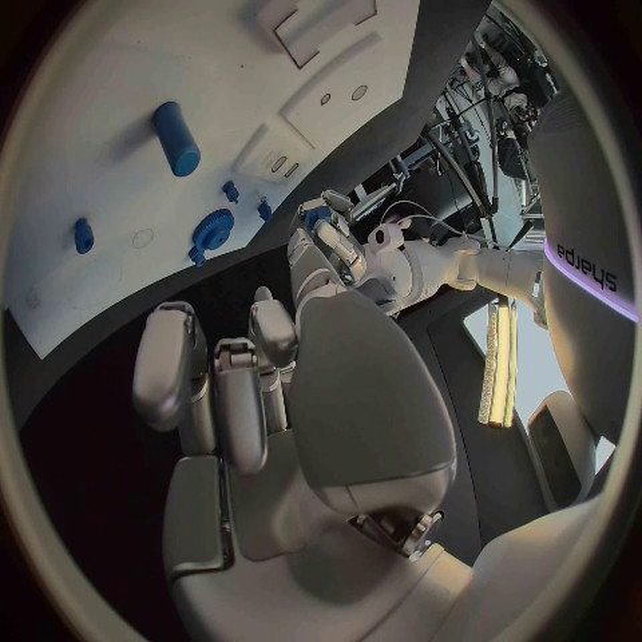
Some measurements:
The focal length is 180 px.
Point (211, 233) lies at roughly 20.4 centimetres from the camera.
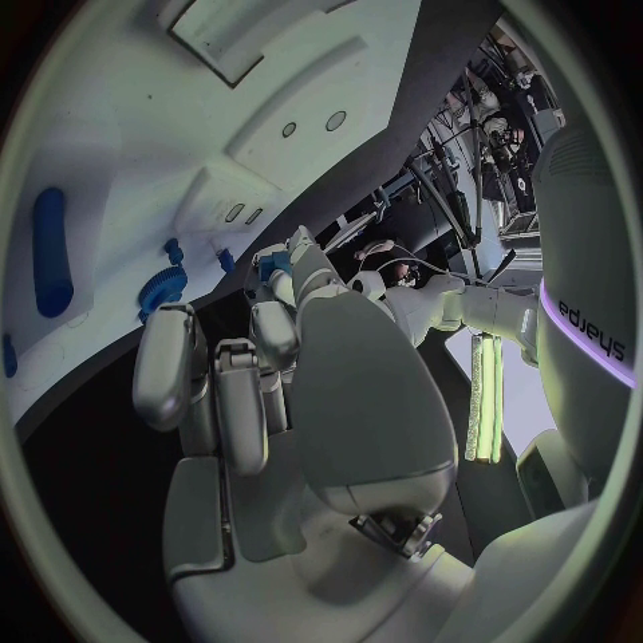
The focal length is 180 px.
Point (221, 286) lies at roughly 37.6 centimetres from the camera.
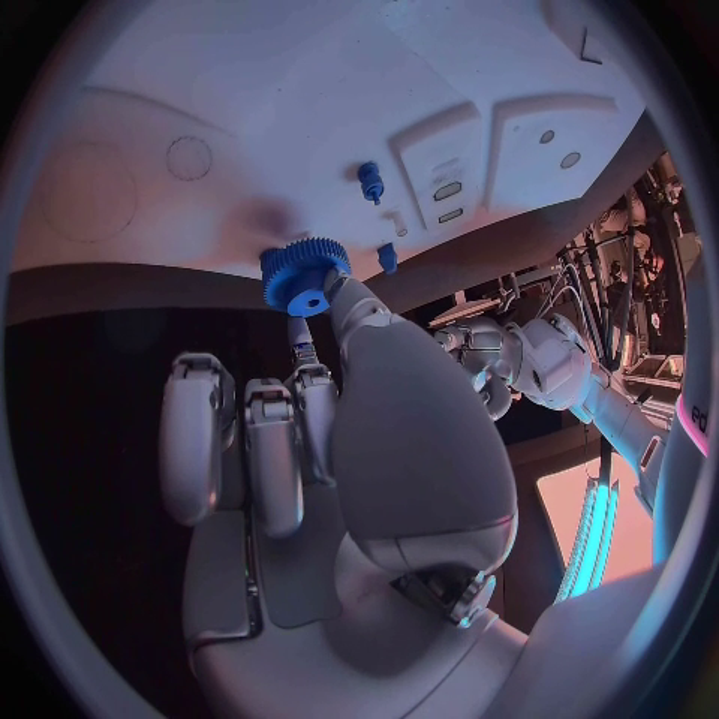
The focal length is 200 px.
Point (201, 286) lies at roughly 16.7 centimetres from the camera.
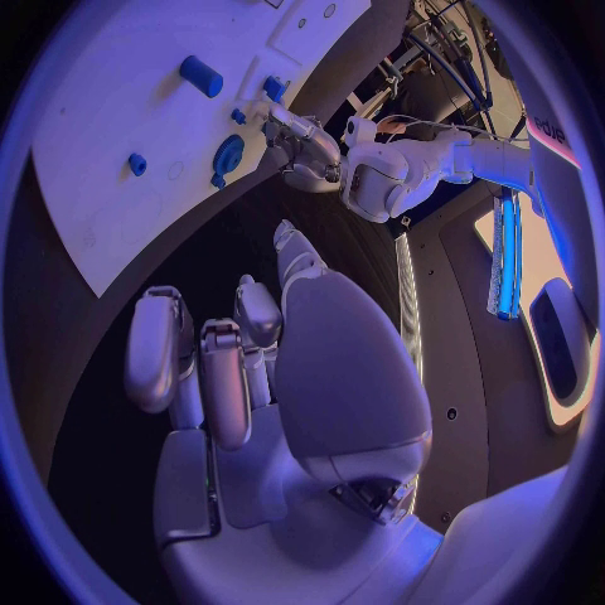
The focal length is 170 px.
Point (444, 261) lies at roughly 157.5 centimetres from the camera.
